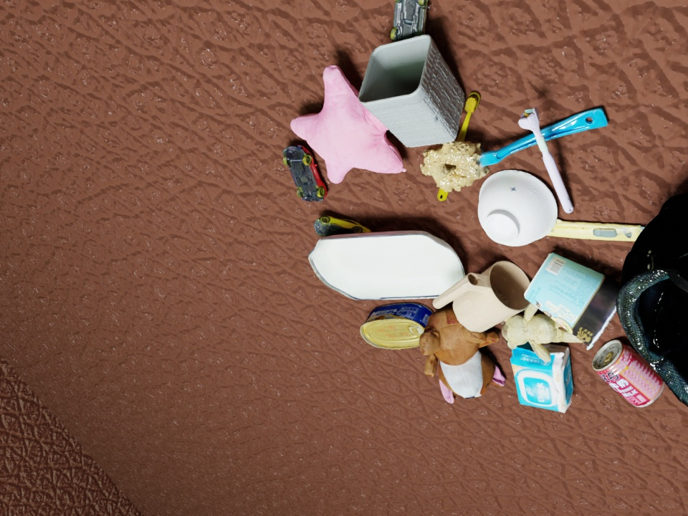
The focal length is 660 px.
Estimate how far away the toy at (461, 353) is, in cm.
115.2
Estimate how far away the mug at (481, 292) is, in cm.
103.1
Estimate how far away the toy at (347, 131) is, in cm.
95.7
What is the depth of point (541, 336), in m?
1.015
